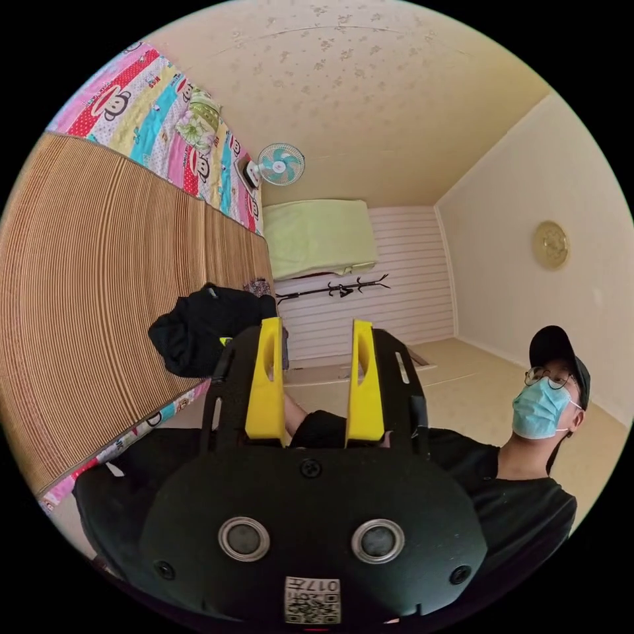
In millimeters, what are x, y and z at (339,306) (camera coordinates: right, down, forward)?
(271, -248, 2623)

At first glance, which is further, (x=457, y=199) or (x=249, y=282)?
(x=457, y=199)

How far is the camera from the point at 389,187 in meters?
1.863

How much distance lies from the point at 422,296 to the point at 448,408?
5.909 ft

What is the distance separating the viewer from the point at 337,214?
2.115 metres

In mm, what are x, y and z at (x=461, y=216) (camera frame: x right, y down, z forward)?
(1886, -1427, 1819)

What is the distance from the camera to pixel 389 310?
2.576m

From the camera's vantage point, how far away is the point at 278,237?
208.2cm

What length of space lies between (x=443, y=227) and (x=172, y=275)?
129.76 inches

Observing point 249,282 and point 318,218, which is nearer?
point 249,282

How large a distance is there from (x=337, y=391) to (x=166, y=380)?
5.897 ft

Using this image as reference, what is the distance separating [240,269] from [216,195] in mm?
436

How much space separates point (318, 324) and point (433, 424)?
1974 millimetres

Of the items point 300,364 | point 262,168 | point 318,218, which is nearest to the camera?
point 262,168

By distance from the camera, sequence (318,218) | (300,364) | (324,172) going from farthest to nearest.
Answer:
1. (300,364)
2. (318,218)
3. (324,172)

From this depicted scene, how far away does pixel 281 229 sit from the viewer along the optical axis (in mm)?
2064

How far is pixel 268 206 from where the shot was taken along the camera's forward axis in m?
1.974

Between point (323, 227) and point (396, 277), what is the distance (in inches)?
48.73

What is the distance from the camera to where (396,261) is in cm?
246.3

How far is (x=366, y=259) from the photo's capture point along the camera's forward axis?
2.291 metres

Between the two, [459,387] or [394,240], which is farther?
[394,240]

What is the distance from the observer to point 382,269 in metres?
2.493

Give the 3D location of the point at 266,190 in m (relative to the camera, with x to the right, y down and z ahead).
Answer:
(-0.580, -1.422, 1.647)
